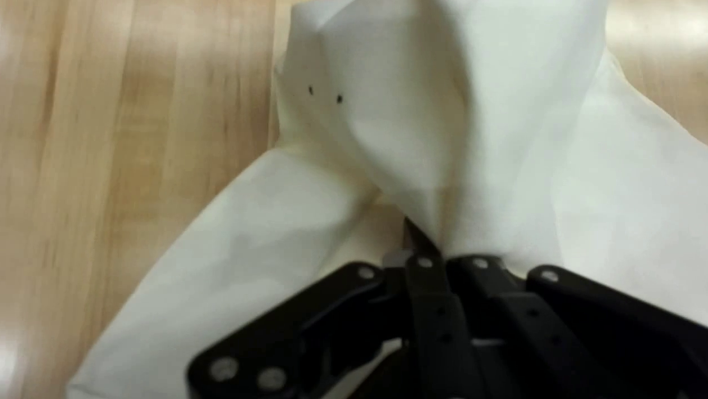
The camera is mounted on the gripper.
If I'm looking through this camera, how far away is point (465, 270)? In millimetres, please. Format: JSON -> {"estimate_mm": 124}
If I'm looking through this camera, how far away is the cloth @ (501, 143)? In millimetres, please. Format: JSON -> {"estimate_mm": 138}
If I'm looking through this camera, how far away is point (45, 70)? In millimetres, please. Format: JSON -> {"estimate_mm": 225}
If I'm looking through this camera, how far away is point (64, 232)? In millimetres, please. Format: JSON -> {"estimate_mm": 206}
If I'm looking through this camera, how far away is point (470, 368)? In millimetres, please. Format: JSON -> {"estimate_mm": 76}
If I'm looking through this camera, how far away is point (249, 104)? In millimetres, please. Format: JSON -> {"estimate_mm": 248}
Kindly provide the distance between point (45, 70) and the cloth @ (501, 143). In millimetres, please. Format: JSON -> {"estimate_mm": 239}
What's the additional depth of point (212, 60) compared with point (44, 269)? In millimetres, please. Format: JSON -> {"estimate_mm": 51}
